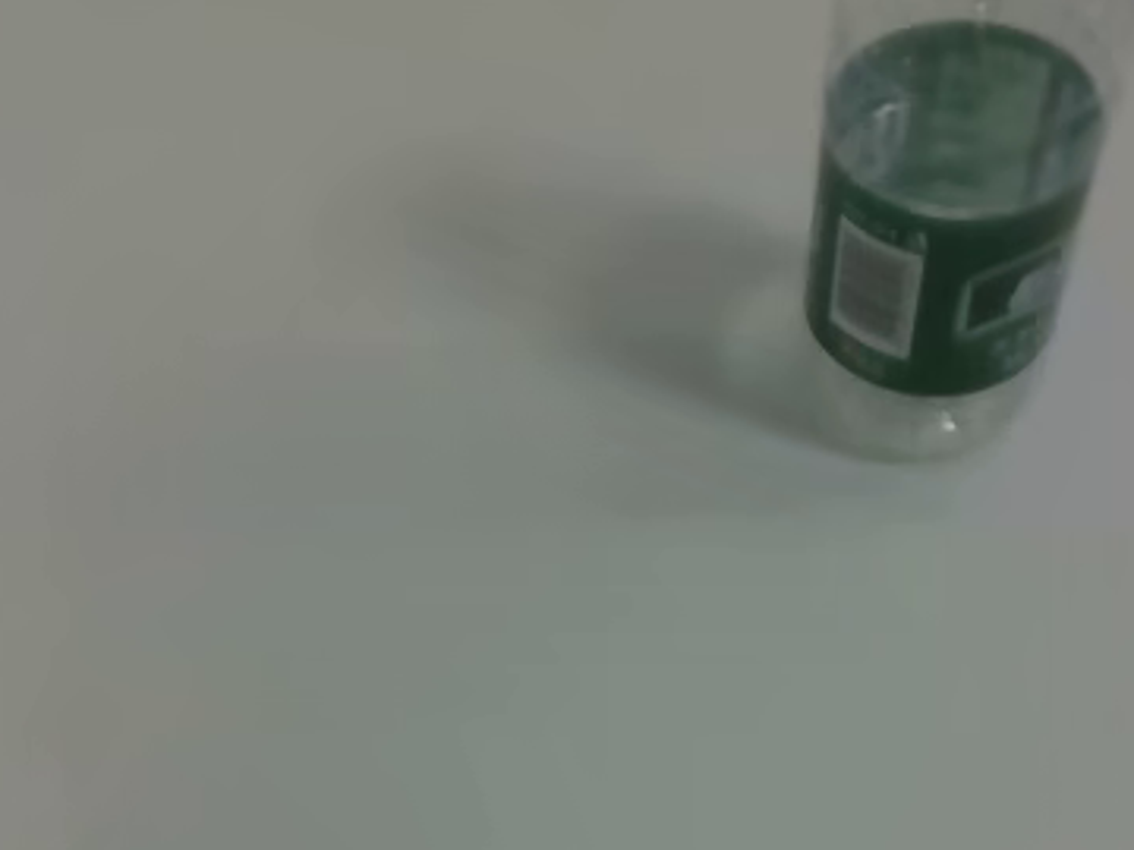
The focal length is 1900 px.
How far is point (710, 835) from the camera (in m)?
0.379
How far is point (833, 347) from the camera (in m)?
0.425
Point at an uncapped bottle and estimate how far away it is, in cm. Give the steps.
Pixel: (959, 247)
Endpoints: (821, 139), (1081, 215)
Apparent span = sqrt((1081 - 821)^2 + (215 - 139)^2) = 271 px
Real span: about 5.6 cm
Distance from the camera = focal length * real span / apparent span = 1900 * 5.6 / 271 = 39.3 cm
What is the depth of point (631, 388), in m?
0.452
